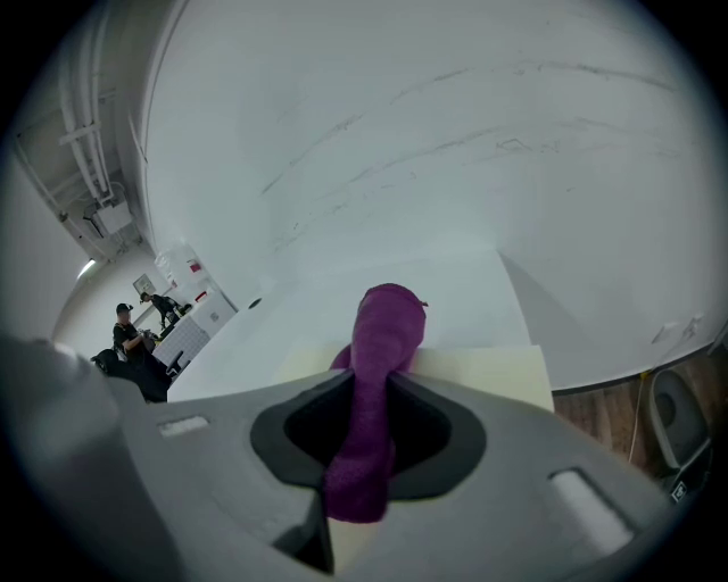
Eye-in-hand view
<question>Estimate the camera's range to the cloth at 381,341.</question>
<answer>I'd estimate 10.9 cm.</answer>
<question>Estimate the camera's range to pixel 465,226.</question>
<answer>I'd estimate 29.2 cm.</answer>
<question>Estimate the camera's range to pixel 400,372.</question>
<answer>I'd estimate 10.1 cm.</answer>
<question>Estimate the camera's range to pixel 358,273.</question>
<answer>I'd estimate 44.0 cm.</answer>
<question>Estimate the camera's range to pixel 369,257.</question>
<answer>I'd estimate 42.4 cm.</answer>
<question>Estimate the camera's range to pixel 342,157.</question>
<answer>I'd estimate 29.5 cm.</answer>
